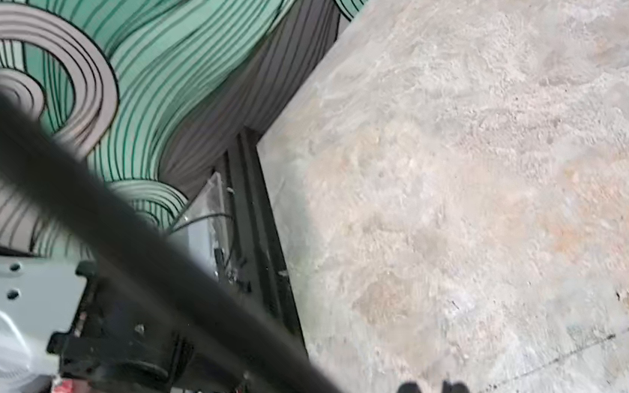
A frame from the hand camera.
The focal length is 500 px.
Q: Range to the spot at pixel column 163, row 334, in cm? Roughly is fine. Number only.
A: 41
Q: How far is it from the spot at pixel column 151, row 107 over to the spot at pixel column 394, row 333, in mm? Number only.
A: 453
